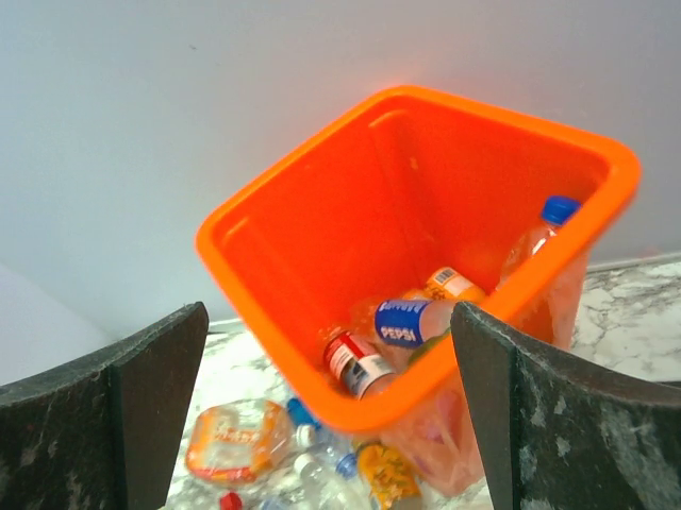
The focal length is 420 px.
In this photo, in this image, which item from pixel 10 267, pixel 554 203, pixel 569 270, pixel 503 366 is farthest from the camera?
pixel 10 267

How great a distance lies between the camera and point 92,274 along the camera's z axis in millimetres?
781

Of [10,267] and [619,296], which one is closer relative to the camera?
[619,296]

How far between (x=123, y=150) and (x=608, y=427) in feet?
2.092

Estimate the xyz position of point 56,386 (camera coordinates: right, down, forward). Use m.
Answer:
(-0.055, 0.025, 0.079)

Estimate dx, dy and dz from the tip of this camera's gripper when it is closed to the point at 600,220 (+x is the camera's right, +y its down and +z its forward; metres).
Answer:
(0.179, -0.045, 0.129)

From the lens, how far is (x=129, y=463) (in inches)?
3.79

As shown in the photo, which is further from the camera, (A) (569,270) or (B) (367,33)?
(B) (367,33)

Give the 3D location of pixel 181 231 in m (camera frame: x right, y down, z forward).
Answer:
(-0.267, -0.045, 0.684)

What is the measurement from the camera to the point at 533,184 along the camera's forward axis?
0.386 meters

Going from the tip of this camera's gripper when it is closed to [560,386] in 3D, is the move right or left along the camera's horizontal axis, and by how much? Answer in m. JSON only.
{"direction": "right", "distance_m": 0.045}

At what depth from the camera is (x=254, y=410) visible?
664mm

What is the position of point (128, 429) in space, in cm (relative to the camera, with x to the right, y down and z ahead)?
(-5.0, 4.0, 9.6)

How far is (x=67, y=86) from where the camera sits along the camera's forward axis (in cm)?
50.6

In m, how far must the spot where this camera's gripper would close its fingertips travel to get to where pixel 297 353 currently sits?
0.153

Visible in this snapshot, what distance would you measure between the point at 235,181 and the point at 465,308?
52.2 cm

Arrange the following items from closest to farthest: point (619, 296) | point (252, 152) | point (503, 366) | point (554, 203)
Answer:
point (503, 366) < point (554, 203) < point (252, 152) < point (619, 296)

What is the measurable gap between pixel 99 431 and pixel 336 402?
0.608 ft

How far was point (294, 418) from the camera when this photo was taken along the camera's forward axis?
25.29 inches

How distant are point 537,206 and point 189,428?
0.673 m

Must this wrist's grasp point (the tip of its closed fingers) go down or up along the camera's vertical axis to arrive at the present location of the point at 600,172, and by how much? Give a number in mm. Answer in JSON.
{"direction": "up", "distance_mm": 85}

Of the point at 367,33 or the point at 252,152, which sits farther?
the point at 252,152

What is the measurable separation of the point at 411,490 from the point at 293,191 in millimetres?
390

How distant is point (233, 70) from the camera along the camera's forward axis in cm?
48.6

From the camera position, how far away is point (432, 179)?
0.525 m

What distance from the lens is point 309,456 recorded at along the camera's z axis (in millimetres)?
630

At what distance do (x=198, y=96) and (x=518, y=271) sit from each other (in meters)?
0.430
